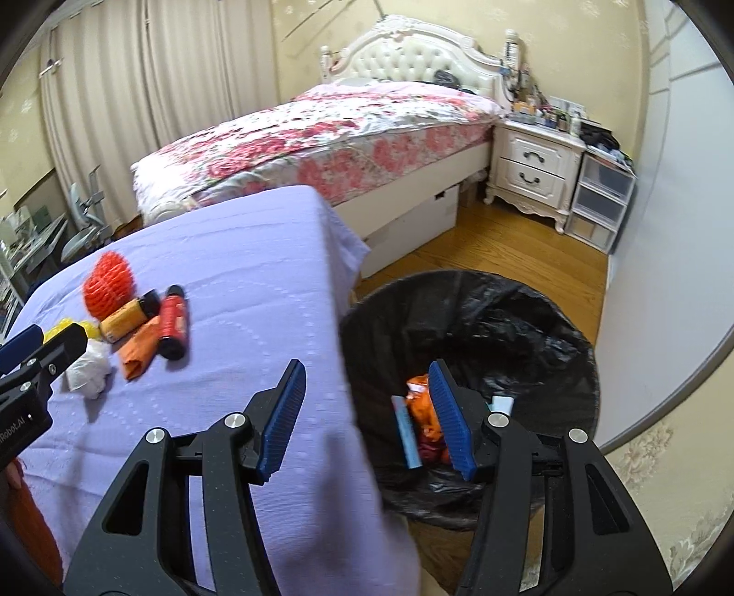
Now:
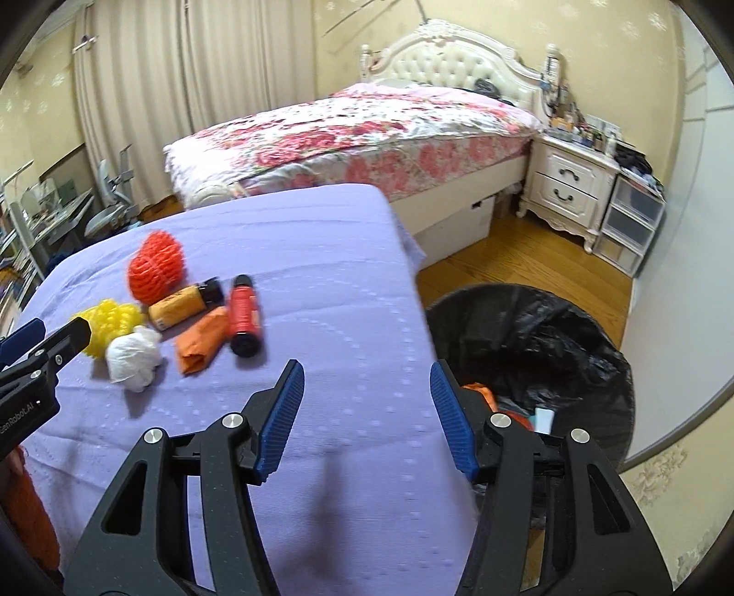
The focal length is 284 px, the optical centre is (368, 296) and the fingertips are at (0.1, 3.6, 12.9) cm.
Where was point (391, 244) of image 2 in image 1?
[311, 241]
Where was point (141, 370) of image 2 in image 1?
[93, 378]
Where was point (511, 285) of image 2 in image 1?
[453, 271]
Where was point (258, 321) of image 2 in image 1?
[182, 326]
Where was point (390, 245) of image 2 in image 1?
[310, 242]
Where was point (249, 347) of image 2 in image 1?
[174, 350]
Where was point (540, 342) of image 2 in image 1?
[488, 327]
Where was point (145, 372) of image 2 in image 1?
[97, 380]
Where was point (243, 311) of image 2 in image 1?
[169, 318]
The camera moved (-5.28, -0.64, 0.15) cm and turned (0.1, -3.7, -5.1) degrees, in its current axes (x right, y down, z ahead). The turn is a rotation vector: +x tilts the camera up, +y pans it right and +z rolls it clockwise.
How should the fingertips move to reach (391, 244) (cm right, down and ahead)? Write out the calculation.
Same point in image 1: (311, 241)
Lens distortion: small
With the camera's turn undone = (311, 241) rotated by (-0.1, 3.7, 5.1) degrees = (335, 238)
Disparity in x = 335 − 391 = -56 px
Pixels from centre = 335 − 368 = -33 px
Depth = (focal length × move right − pixels from centre × move ahead) ÷ disparity = (284 × (-5.28) − (-33) × 0.15) ÷ (-56) = (-1499.52 − (-4.95)) ÷ (-56) = -1494.57 ÷ (-56) = 26.7 cm
Right of the camera = (x − centre x) × depth ÷ focal length = (391 − 368) × 26.7 ÷ 284 = 2.2 cm
Down from the camera = (y − centre y) × depth ÷ focal length = (244 − 296) × 26.7 ÷ 284 = -4.9 cm
From the fingertips = (right, down, depth) − fingertips = (2.2, -4.9, 26.7) − (0.1, 3.6, 12.9) = (2.1, -8.5, 13.8) cm
Between the fingers? no
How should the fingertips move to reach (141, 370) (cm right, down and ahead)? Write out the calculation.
Same point in image 1: (93, 378)
Lens distortion: too large to triangulate
Depth by eye ≈ 14.7 cm
Right of the camera ≈ -16.0 cm
Down from the camera ≈ 5.3 cm
From the fingertips = (right, down, depth) − fingertips = (-16.0, 5.3, 14.7) − (0.1, 3.6, 12.9) = (-16.1, 1.7, 1.8) cm
Between the fingers? no
